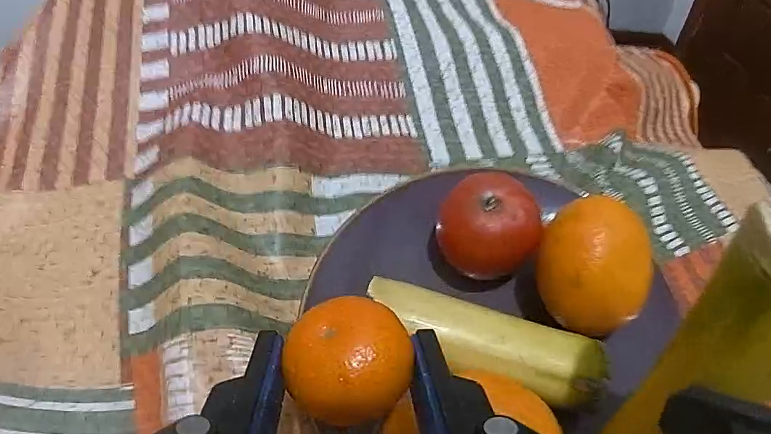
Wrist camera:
Swinging the camera right or left: which one points it more away from the striped patchwork spread? Answer: Right.
If the camera image were flipped horizontally, on which side of the red round fruit at pixel (487, 221) would the striped patchwork spread appear, right or left? Answer: Right.
Using a depth slice that isolates whichever of the small orange at pixel (345, 359) and the striped patchwork spread is nearer, would the slice contain the striped patchwork spread? Answer: No.
Suppose the photo is turned upside down. Does the small orange at pixel (345, 359) end up nearer the top than the striped patchwork spread? Answer: Yes.
After exchanging the positions of the striped patchwork spread and the small orange at pixel (345, 359), would the camera see the small orange at pixel (345, 359) as the more distant of the two? Answer: Yes.
